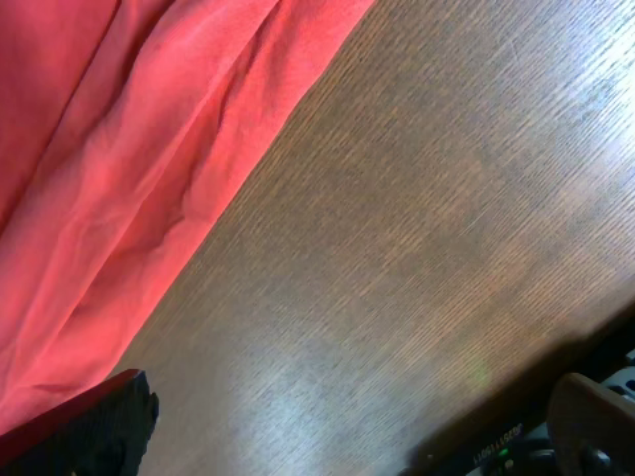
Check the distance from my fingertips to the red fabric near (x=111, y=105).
17.4 cm.

